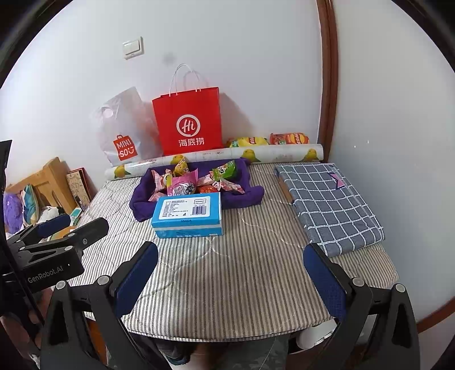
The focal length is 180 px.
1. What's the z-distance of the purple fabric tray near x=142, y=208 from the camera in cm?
42.8
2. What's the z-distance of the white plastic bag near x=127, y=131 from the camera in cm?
51.4
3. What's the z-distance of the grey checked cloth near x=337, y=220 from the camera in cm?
36.4
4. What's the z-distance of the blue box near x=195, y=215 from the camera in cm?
35.9
